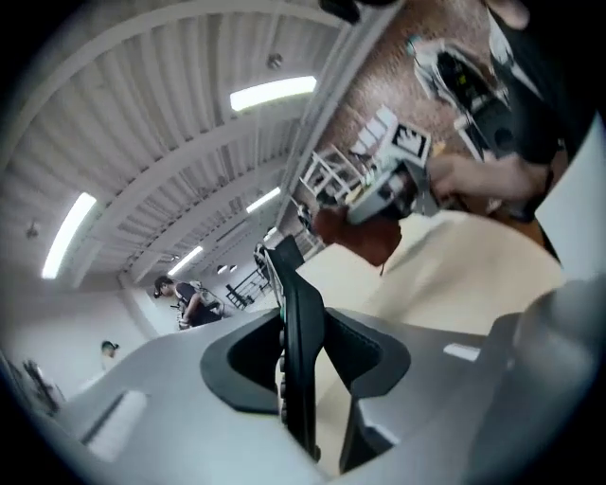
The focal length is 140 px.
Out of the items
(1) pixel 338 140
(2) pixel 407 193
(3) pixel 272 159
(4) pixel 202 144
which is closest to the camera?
(2) pixel 407 193

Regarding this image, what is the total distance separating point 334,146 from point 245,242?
429.5 centimetres

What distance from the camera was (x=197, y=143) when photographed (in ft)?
5.17

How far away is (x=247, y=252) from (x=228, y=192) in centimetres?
265.8

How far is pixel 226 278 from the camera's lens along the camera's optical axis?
486.1 cm

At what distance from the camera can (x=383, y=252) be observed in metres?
0.21

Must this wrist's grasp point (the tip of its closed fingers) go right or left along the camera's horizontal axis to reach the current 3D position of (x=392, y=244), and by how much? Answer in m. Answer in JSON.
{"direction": "right", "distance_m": 0.142}

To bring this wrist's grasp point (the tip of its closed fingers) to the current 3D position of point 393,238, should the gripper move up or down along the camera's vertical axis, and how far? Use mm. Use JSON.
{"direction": "up", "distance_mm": 58}

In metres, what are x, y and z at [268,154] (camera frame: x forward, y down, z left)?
(3.311, -2.222, 0.841)

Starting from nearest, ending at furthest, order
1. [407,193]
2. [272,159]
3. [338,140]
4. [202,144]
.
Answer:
[407,193]
[202,144]
[338,140]
[272,159]

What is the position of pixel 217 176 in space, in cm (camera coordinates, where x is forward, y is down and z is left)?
(267.3, -138.8, 180.8)

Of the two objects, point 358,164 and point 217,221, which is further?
point 217,221

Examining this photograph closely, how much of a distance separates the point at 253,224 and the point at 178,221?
2735 mm

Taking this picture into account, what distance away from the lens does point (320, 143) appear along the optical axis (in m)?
3.02

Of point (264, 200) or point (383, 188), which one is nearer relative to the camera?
point (383, 188)

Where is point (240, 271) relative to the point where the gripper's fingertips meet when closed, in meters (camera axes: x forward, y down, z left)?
(4.941, 1.098, 2.258)

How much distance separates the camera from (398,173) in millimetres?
168

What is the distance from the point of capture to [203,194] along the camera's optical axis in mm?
2762

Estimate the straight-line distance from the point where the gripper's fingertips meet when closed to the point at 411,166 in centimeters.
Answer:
21.6

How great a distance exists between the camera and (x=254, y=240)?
207.19 inches

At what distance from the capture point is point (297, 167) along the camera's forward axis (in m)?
4.08

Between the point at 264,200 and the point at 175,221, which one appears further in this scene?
the point at 264,200

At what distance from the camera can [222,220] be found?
14.416 ft

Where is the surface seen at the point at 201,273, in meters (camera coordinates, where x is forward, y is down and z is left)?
(4.574, 1.205, 3.683)

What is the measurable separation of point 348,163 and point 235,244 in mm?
4514

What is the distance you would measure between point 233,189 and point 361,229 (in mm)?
3635

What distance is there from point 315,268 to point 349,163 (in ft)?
9.59
